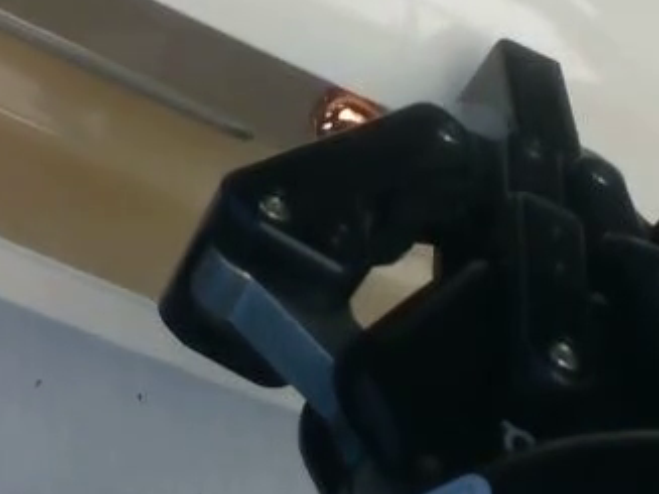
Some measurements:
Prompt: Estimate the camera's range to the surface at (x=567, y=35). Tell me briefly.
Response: 0.287 m, roughly.

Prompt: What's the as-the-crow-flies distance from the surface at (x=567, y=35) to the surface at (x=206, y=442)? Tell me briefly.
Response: Estimated: 0.339 m.

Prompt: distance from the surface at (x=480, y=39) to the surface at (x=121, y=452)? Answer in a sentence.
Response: They're about 0.347 m apart.

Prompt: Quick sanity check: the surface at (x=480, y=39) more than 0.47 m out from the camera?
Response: no

